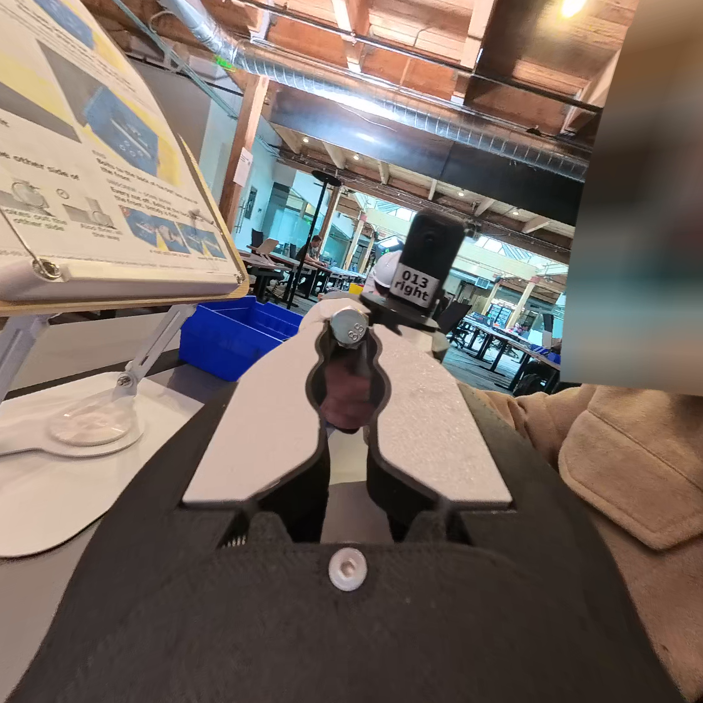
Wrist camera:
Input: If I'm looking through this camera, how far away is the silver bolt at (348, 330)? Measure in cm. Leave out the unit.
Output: 13.6
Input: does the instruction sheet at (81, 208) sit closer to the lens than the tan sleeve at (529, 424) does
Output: yes
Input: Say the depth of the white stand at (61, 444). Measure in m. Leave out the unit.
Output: 0.268
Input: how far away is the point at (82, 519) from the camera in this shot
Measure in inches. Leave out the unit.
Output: 8.7
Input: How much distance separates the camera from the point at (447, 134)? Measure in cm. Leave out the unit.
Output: 346.3
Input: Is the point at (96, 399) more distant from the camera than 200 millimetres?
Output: yes
